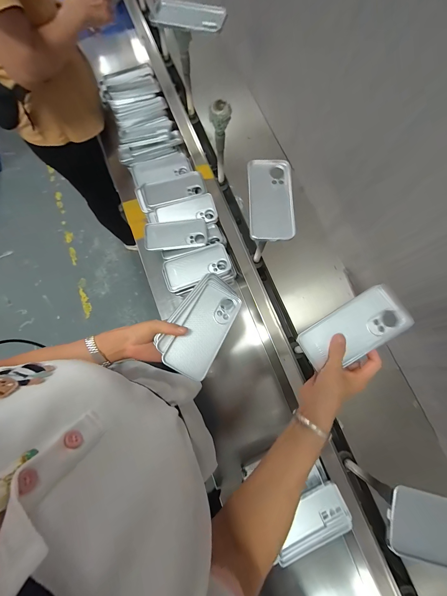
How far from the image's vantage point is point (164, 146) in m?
0.74

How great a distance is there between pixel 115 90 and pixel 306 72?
63.7 cm

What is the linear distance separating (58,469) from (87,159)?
1.43 m

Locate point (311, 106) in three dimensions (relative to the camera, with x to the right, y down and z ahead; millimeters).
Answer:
(206, -447, 577)

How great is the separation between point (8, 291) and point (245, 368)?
1.52m

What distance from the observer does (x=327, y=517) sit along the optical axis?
1.640ft

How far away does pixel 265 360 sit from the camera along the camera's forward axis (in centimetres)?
93.1

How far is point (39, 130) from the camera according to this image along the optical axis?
74.7 centimetres

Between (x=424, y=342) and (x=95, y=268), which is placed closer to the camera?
(x=424, y=342)

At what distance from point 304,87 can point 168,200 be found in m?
0.42

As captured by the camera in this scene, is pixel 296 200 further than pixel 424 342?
Yes

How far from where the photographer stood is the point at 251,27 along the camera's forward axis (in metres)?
0.86

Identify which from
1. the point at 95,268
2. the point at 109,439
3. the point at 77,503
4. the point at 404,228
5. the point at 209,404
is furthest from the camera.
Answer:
the point at 95,268

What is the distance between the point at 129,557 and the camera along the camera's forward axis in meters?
0.16

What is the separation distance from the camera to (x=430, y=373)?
51.1 cm

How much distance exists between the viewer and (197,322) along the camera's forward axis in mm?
435

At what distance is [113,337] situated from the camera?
0.42m

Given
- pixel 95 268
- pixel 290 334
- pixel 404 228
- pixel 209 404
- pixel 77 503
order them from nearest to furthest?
1. pixel 77 503
2. pixel 404 228
3. pixel 290 334
4. pixel 209 404
5. pixel 95 268

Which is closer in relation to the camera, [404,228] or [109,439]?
[109,439]

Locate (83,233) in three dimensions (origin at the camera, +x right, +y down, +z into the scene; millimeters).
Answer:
(-908, -421, 1599)

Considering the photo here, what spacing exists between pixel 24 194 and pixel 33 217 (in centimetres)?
19.5

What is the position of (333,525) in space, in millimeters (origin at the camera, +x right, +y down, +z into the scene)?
(221, 454, 493)

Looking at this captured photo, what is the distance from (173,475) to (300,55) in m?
0.77
